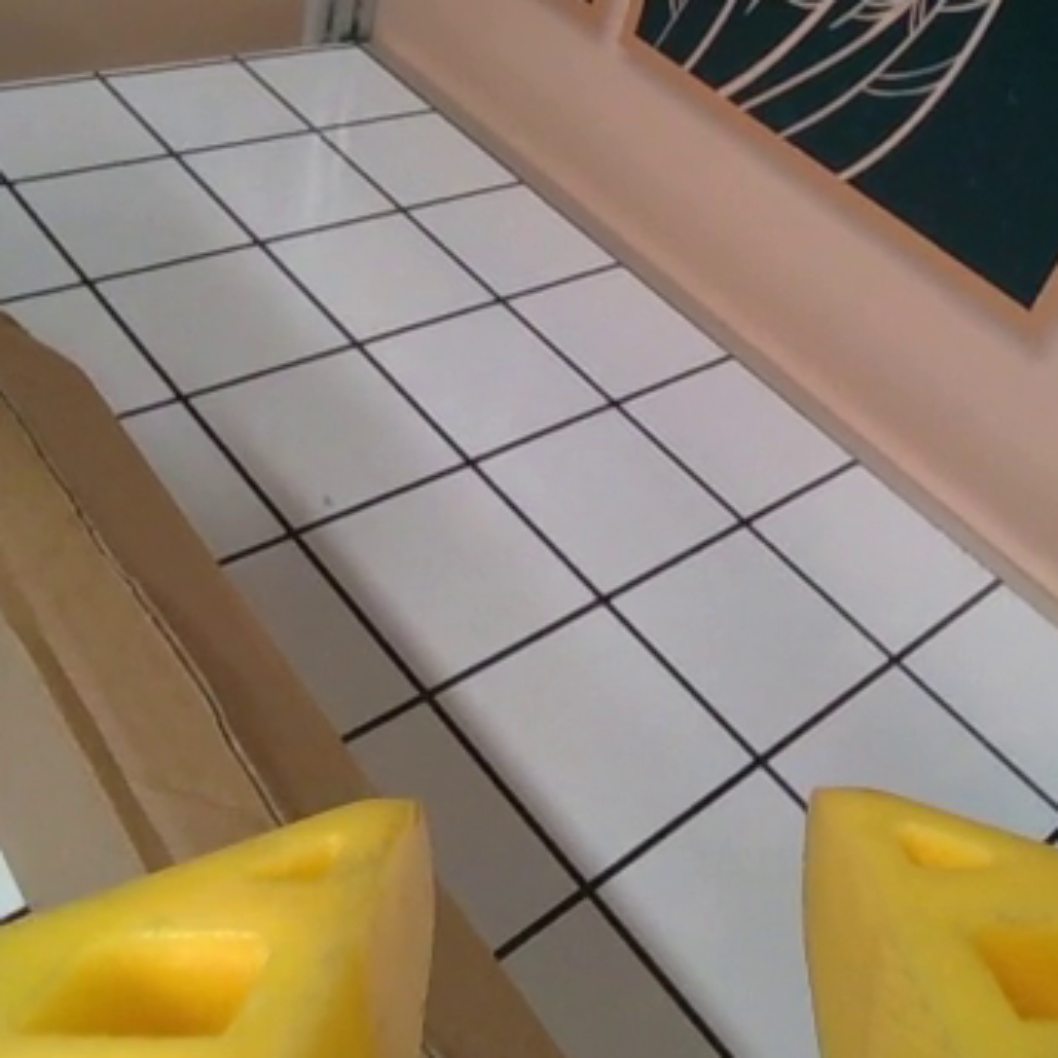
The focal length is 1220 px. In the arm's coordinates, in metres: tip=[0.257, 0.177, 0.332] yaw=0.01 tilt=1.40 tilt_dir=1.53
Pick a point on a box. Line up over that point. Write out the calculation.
Box: pixel (69, 581)
Spot straight below the gripper: below the picture
Error right in the picture ≈ -0.090 m
Error up in the picture ≈ 0.157 m
Picture right, in the arm's axes = (cos(yaw), sin(yaw)) = (cos(0.01), sin(0.01)) = (1.000, 0.010)
Picture up, in the arm's axes = (-sin(yaw), cos(yaw)) = (-0.010, 1.000)
Move = error right × picture right + error up × picture up = -0.090 × (1.000, 0.010) + 0.157 × (-0.010, 1.000) = (-0.092, 0.156) m
Goal = tip + move = (0.257, 0.177) + (-0.092, 0.156) = (0.165, 0.333) m
Distance to move = √((-0.092)² + 0.156²) = 0.181 m
Already lined up (within 0.02 m)? 0.181 ≥ 0.02, so no
